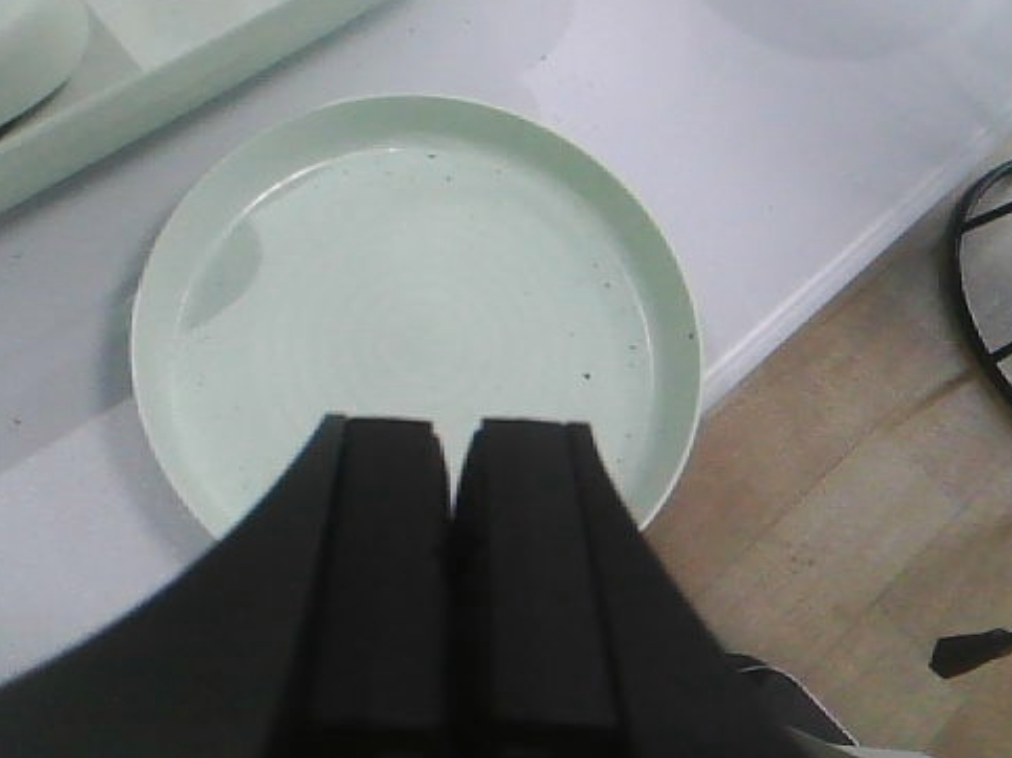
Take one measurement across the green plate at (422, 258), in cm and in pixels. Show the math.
Real span ≈ 18.5 cm
Opposite edges: (133, 321), (690, 304)
Span in pixels = √((690 - 133)² + (321 - 304)²) = 557 px
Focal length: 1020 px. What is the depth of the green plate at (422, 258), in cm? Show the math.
Depth = focal length × real span / span in pixels = 1020 × 18.5 / 557 = 33.9 cm
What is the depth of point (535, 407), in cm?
34.5
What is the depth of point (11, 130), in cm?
30.3
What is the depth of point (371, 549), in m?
0.090
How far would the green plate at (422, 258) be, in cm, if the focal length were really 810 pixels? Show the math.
Depth = focal length × real span / span in pixels = 810 × 18.5 / 557 = 26.9 cm
